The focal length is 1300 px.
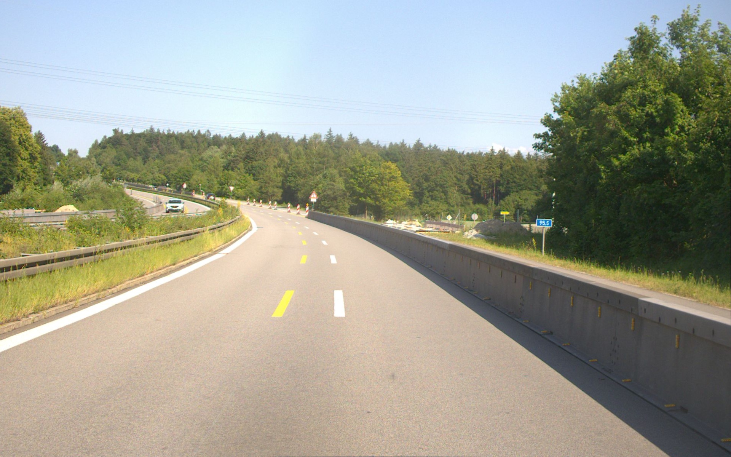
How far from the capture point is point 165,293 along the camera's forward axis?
902 inches

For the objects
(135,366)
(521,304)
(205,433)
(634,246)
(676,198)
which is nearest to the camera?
(205,433)

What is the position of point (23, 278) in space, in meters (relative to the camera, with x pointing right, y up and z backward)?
(-4.88, -0.78, -18.72)

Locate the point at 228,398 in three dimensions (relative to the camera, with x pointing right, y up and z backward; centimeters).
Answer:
(-107, -138, -1039)

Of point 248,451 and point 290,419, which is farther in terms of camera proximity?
point 290,419

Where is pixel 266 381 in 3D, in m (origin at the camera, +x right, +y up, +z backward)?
(-0.85, -1.38, -11.47)

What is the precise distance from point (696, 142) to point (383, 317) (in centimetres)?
3087

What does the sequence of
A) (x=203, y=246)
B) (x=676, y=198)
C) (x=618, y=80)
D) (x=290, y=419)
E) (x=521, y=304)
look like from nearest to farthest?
(x=290, y=419)
(x=521, y=304)
(x=203, y=246)
(x=676, y=198)
(x=618, y=80)

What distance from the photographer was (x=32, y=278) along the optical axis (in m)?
18.7

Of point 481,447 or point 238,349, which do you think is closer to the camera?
point 481,447

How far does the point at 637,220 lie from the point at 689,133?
4527 millimetres

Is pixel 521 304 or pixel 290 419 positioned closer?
pixel 290 419

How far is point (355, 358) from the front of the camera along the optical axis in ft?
43.4

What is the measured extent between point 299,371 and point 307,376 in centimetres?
36

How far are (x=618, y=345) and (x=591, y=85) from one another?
5279cm

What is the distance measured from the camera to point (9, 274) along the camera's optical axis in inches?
706

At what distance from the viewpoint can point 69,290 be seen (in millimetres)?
19090

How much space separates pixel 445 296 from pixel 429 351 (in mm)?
8550

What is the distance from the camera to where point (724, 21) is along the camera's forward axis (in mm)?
50406

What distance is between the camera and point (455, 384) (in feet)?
37.3

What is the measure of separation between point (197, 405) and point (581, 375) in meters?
3.79

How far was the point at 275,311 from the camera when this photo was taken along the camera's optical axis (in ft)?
62.7

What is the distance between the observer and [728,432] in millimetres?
8568
